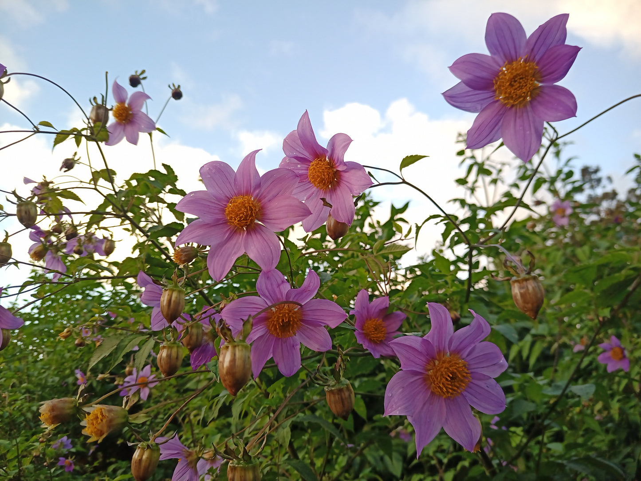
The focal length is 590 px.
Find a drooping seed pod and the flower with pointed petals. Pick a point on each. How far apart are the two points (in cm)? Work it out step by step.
Drooping seed pod: at (234, 365), depth ≈ 39.0 cm
Flower with pointed petals: at (446, 379), depth ≈ 46.3 cm
Offset in the image plane ≈ 15.8 cm
Depth offset = 46.3 - 39.0 = 7.3 cm
Straight-line distance = √(offset in the image plane² + depth offset²) = √(15.8² + 7.3²) = 17.4 cm
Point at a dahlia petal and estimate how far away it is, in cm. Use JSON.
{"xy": [521, 132], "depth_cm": 46.5}
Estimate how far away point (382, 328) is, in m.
0.524
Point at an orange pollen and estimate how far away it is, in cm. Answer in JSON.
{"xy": [517, 83], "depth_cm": 46.5}
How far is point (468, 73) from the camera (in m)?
0.467
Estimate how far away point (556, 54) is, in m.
0.442
